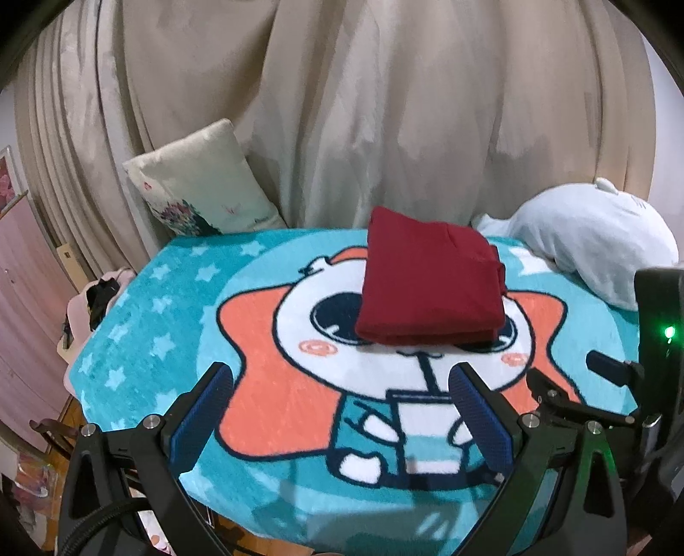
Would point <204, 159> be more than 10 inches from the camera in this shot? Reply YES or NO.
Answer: YES
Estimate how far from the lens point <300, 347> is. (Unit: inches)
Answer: 13.7 inches
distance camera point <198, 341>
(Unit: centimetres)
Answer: 37.1 centimetres
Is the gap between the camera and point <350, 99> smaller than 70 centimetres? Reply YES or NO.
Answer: YES
